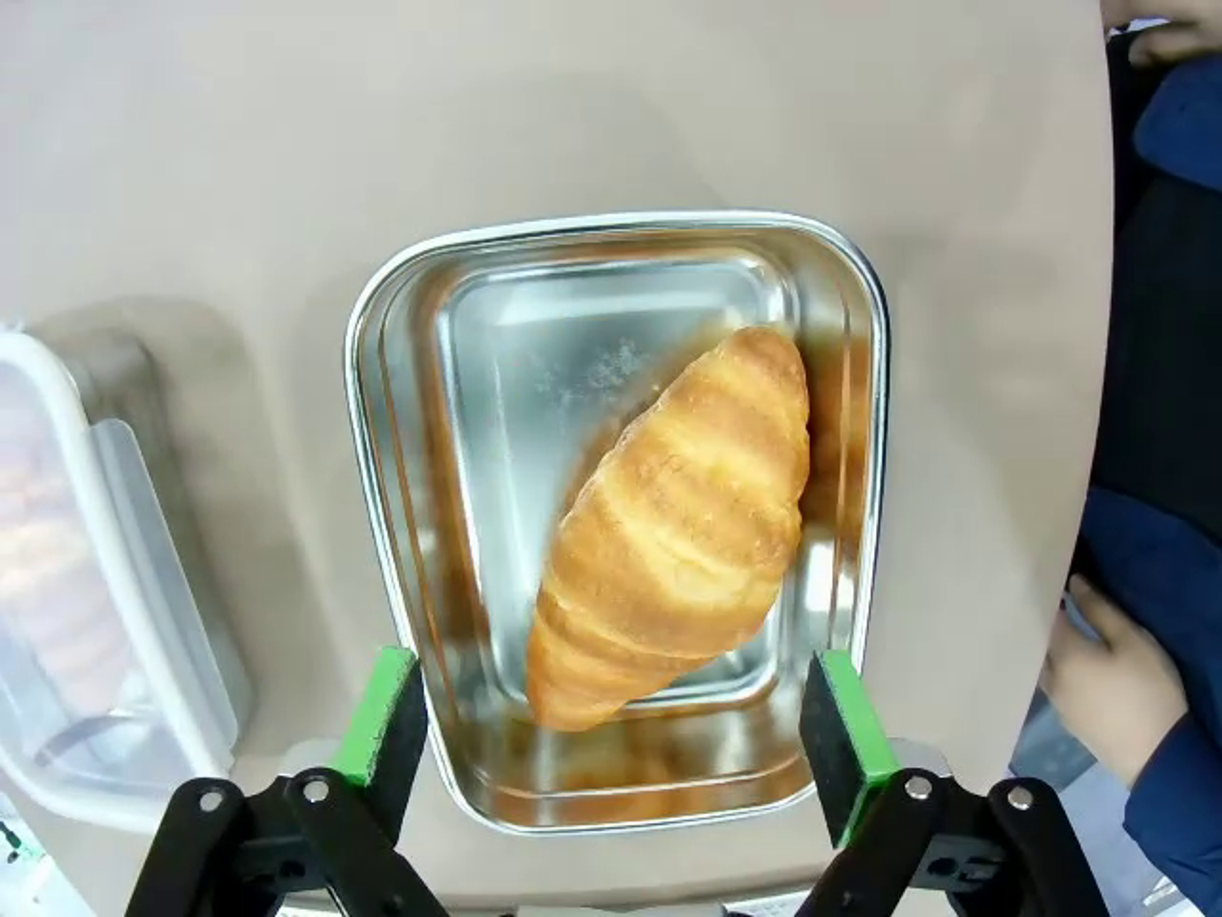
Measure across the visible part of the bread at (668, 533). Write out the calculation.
Physical size ≈ 6.3 cm
Edges: (585, 482), (775, 599)
Size in pixels = sqrt((775 - 585)^2 + (599 - 482)^2) = 223 px
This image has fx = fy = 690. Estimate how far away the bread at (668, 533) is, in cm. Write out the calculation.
Distance from the camera = focal length * physical size / size in pixels = 690 * 6.3 / 223 = 19.5 cm
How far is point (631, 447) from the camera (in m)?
0.188
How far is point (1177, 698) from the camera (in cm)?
27.4
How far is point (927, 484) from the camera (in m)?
0.228
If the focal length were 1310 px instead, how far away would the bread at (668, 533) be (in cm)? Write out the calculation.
Distance from the camera = focal length * physical size / size in pixels = 1310 * 6.3 / 223 = 37.0 cm
